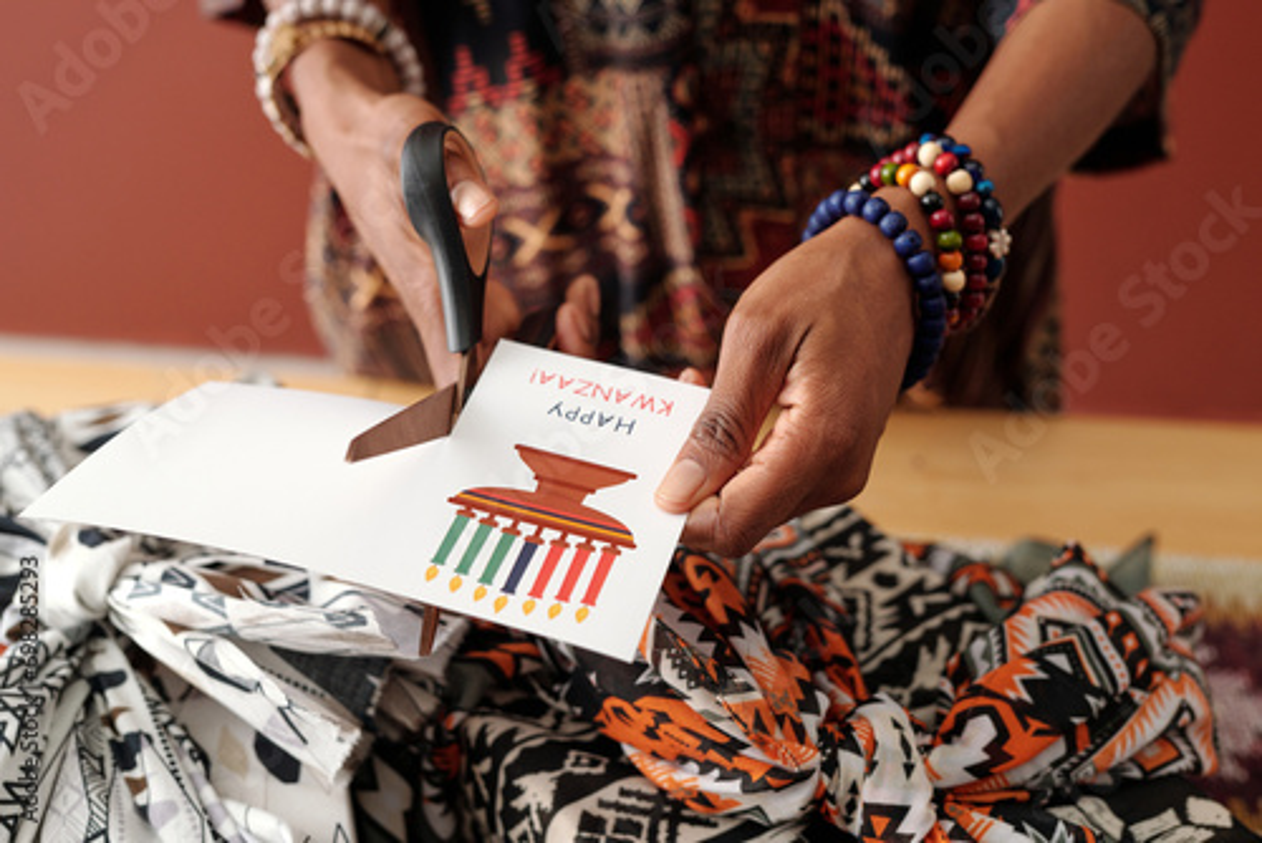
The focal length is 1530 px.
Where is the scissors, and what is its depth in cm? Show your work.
Location: (453, 309)
Endpoints: (427, 652), (453, 127)
Apparent size = √((453 - 427)² + (652 - 127)²) = 526 px
Real size ≈ 19.1 cm
Depth = focal length · real size / apparent size = 1530 · 19.1 / 526 = 55.6 cm
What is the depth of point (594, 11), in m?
0.81
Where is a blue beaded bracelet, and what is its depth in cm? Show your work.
Location: (912, 266)
Endpoints: (844, 190), (940, 349)
Apparent size = √((940 - 844)² + (349 - 190)²) = 186 px
Real size ≈ 7.3 cm
Depth = focal length · real size / apparent size = 1530 · 7.3 / 186 = 60.0 cm
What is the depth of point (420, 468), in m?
0.54
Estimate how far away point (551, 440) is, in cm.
54.4
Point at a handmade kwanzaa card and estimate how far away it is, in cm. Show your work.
Location: (432, 501)
Endpoints: (44, 495), (680, 516)
Apparent size = √((680 - 44)² + (516 - 495)²) = 636 px
Real size ≈ 21.9 cm
Depth = focal length · real size / apparent size = 1530 · 21.9 / 636 = 52.7 cm
